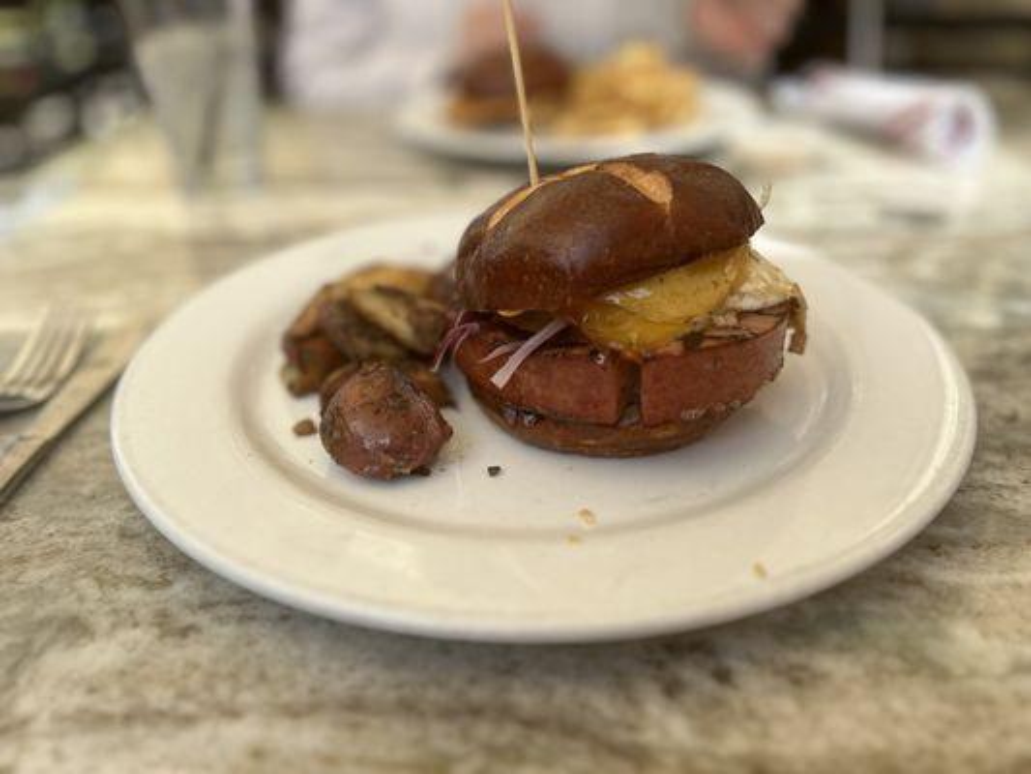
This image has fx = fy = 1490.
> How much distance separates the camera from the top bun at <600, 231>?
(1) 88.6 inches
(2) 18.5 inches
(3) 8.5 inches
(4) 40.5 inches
2
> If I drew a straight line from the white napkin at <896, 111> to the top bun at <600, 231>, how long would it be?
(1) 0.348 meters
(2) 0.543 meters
2
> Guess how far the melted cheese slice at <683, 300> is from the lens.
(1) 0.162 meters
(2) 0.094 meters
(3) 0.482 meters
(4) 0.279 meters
3
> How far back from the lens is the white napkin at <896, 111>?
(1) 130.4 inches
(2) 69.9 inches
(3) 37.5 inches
3
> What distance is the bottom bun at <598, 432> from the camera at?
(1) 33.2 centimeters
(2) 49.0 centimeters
2
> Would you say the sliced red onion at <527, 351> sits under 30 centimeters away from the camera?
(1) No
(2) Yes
1
